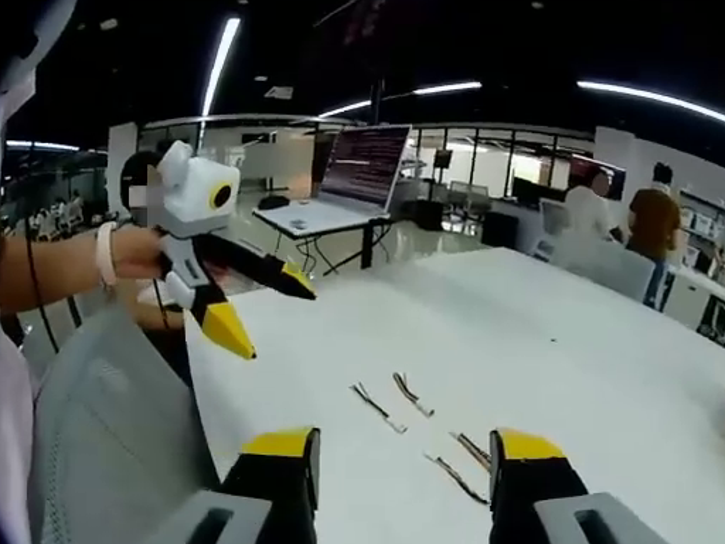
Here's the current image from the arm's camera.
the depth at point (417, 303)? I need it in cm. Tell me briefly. The picture puts point (417, 303) at a depth of 63.7cm.
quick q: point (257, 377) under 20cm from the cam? No.
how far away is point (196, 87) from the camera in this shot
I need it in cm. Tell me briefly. From the viewpoint of this photo, point (196, 87) is 350.5cm away.
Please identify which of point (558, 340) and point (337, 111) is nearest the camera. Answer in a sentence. Between point (558, 340) and point (337, 111), the one that comes first in depth is point (558, 340).
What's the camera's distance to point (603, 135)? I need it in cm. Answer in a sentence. From where the picture was taken, point (603, 135) is about 321.1cm away.
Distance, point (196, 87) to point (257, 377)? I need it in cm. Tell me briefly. Point (257, 377) lies at a distance from point (196, 87) of about 507.1cm.
